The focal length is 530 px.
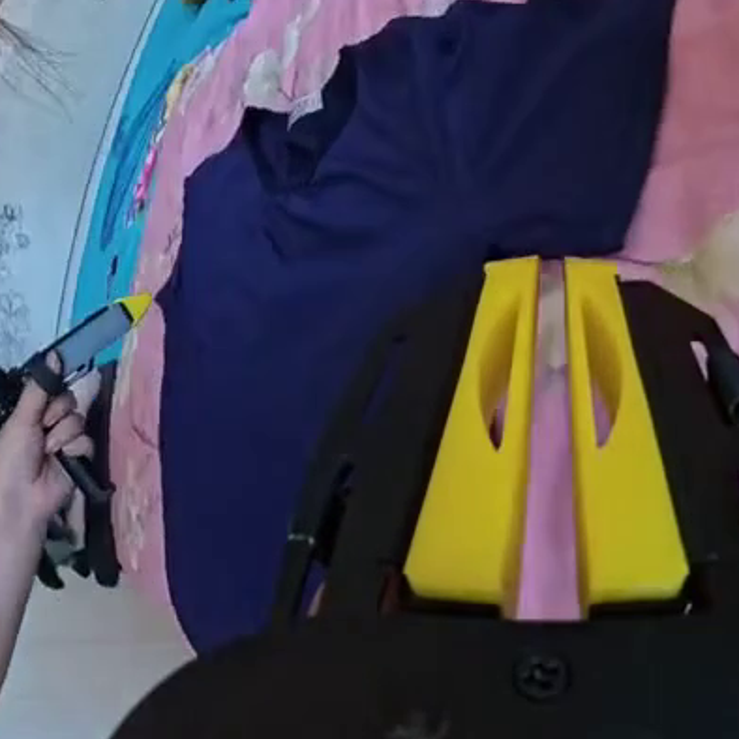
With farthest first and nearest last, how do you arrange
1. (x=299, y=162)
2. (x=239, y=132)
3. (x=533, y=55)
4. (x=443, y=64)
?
1. (x=239, y=132)
2. (x=299, y=162)
3. (x=443, y=64)
4. (x=533, y=55)

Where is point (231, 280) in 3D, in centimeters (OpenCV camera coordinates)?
(-12.1, -7.2, 45.9)

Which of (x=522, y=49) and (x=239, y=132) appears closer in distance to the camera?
(x=522, y=49)

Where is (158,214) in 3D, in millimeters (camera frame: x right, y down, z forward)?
(-315, -206, 738)

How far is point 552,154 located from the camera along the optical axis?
21.1cm

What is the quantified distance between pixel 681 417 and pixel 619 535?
0.075 ft

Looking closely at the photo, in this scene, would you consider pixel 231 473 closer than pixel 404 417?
No

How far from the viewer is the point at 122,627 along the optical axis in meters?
1.353

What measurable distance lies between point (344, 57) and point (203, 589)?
1.526 feet

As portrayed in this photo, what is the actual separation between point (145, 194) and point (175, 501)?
2.009ft

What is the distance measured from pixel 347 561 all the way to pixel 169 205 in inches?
28.10

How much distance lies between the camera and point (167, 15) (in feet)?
3.812

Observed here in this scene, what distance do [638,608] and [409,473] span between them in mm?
36

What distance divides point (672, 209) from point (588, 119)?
2.41 inches

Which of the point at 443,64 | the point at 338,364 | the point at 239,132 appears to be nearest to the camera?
the point at 443,64

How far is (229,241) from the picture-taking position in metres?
0.475

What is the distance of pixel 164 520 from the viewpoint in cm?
55.6

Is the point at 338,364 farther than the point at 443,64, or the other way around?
the point at 338,364

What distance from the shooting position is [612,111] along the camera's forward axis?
0.614 ft

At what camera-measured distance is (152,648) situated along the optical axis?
1.383 meters

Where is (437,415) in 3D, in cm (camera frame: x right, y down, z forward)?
(1.1, 0.7, 8.4)

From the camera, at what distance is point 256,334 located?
0.415 m

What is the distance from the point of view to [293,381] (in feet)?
1.200
